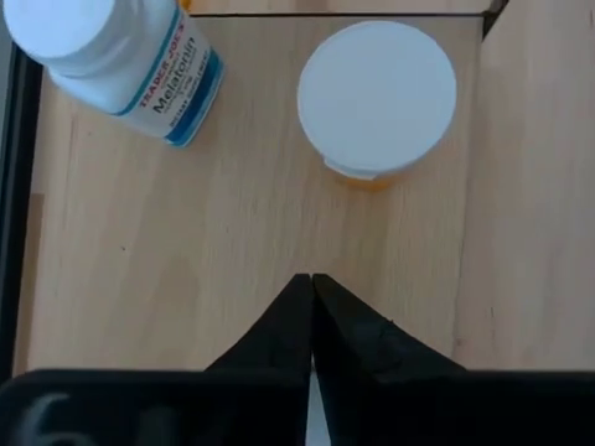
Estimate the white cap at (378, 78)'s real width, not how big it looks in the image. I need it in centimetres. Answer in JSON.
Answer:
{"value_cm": 4.4}
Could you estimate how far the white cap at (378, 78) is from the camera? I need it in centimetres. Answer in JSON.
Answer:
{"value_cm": 11.4}
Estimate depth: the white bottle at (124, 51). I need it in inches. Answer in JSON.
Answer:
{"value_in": 4.9}
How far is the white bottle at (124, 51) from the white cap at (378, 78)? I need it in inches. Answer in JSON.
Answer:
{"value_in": 3.1}
